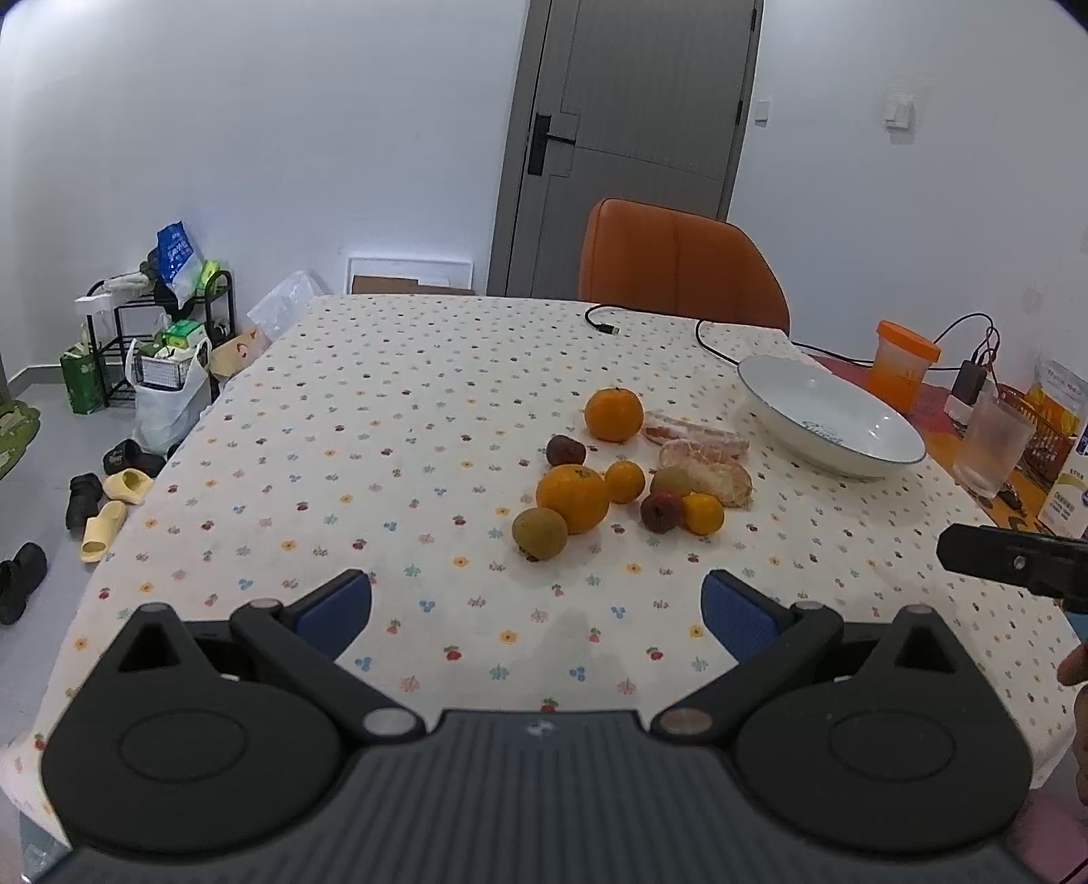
(1) Drag the white bowl at <825, 419> horizontally toward the nearest side edge of the frame. Which of its sides is at the back, right or left?
Solution: Left.
(2) Would someone who claims the white bowl at <825, 419> lies right of the image centre be mistaken?
Solution: No.
